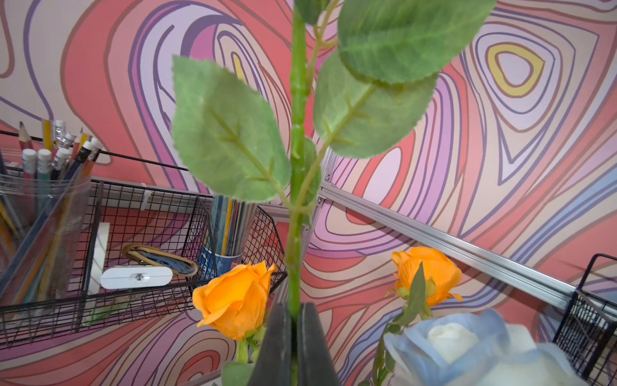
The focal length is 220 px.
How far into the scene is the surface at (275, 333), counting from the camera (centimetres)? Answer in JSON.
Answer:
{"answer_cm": 7.3}
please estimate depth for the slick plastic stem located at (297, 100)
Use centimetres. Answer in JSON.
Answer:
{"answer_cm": 7.9}
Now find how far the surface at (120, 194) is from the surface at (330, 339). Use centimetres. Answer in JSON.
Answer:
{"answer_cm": 51.2}
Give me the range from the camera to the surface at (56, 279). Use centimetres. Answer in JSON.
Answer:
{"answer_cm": 22.9}
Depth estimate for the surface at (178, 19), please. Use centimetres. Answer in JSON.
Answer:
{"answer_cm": 31.6}
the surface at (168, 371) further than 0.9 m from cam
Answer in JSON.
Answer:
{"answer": false}
